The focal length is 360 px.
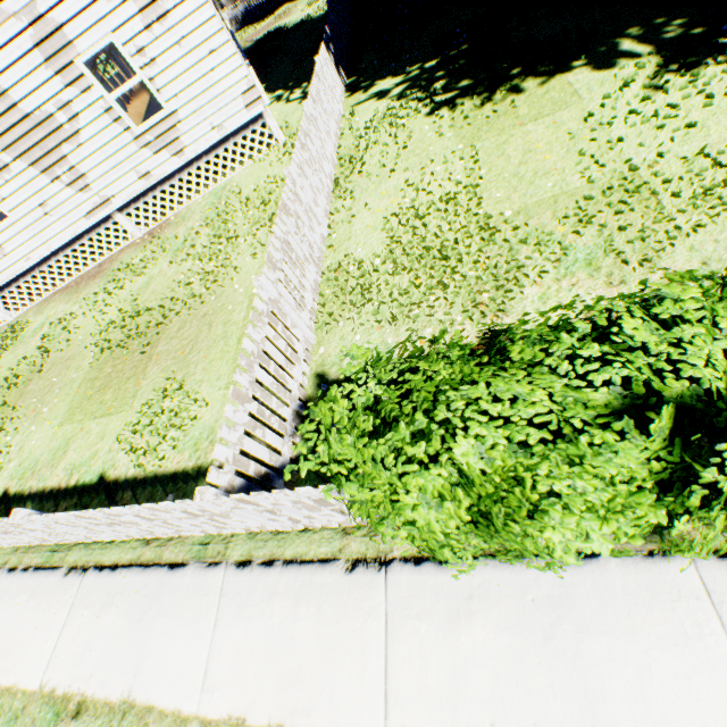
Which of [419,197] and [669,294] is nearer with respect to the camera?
[669,294]

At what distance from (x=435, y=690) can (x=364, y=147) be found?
893 centimetres

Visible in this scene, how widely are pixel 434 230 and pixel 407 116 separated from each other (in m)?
4.05

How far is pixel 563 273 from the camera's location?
4207 millimetres

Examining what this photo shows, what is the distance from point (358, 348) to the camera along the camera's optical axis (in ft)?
8.38

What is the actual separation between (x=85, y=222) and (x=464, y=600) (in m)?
12.5

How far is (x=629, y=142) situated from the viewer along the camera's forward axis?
193 inches

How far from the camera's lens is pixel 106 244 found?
1063 cm

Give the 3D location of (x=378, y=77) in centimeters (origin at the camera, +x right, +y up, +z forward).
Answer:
(42, 775, 987)

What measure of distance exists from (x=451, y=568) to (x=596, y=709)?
111 centimetres

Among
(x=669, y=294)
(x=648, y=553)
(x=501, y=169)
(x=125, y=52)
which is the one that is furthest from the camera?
(x=125, y=52)

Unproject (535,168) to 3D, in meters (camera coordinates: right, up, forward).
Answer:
(2.54, 2.88, 5.37)

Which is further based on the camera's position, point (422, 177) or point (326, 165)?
point (326, 165)

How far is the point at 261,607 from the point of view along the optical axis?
3.45 metres

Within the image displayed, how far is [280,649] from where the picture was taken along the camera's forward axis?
3.20 metres

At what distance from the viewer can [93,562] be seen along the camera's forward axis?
457 cm

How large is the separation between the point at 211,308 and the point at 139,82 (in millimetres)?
6202

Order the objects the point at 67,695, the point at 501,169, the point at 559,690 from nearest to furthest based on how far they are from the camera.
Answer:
the point at 559,690 → the point at 67,695 → the point at 501,169

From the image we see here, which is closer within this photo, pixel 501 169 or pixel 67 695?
pixel 67 695

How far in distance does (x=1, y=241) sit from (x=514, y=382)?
13514 millimetres

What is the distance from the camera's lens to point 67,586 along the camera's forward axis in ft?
14.9

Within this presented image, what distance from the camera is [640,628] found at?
239 centimetres

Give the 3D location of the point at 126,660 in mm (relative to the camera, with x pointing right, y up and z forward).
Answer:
(-2417, -3031, 3709)
